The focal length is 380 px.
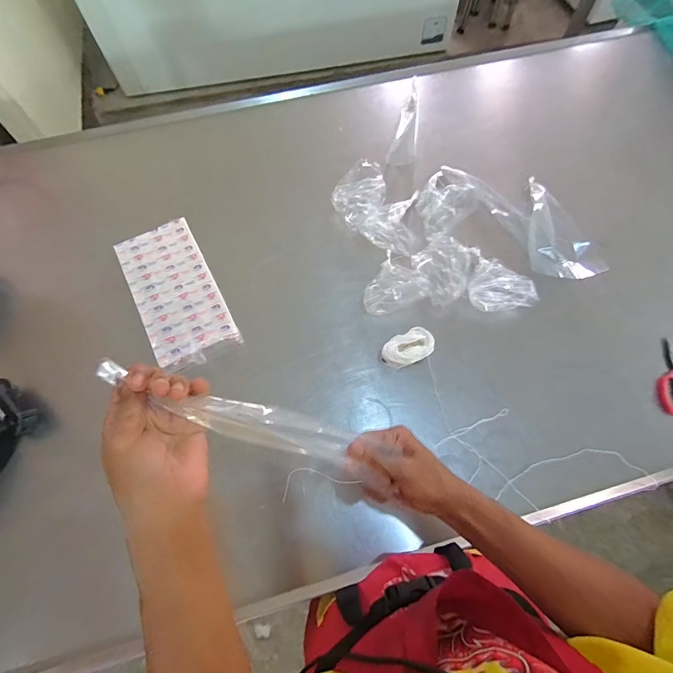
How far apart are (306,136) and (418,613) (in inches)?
38.09

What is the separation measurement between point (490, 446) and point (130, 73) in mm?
2509

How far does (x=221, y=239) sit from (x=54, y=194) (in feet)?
1.308

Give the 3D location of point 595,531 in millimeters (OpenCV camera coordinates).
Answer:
(884, 667, 1293)

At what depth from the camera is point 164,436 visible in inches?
12.98

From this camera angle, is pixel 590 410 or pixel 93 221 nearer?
pixel 590 410

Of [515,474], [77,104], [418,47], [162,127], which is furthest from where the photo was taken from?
[418,47]

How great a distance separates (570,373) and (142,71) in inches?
97.91

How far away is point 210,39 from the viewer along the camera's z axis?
2.035 metres

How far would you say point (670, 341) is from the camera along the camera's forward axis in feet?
2.339

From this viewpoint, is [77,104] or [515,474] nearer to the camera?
[515,474]

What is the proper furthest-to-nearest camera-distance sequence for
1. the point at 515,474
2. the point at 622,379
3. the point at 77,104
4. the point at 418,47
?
the point at 418,47, the point at 77,104, the point at 622,379, the point at 515,474

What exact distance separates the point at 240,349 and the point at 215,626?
0.462 metres

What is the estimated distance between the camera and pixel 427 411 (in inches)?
26.19

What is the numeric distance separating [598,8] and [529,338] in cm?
187.4

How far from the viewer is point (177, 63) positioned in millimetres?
2077

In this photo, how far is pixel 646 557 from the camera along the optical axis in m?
1.275

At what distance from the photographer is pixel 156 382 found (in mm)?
293

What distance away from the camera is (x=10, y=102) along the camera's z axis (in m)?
1.457

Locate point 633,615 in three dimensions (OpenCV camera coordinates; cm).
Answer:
(27.1, 25.5, 34.6)

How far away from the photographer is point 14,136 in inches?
61.26

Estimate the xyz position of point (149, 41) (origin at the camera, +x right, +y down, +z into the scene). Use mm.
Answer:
(-961, -1519, 1948)

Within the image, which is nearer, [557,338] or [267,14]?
[557,338]
